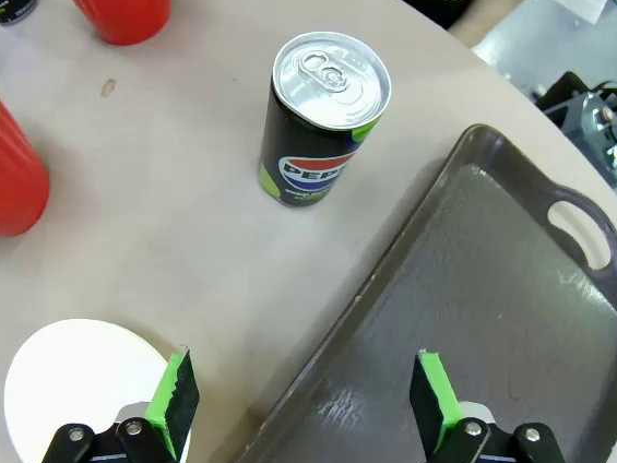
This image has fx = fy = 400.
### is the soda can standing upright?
Yes, it's upright.

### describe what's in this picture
A Pepsi can stands on a light table next to a dark tray, with red objects on the left, a round white item at lower left and two black and green gripper fingers at the bottom.

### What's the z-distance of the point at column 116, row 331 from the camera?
182 mm

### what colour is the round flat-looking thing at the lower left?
White

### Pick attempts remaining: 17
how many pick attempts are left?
There are 17 pick attempts left.

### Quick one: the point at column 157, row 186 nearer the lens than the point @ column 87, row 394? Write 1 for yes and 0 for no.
0

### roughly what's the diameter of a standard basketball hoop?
About 46 cm (18 inches)

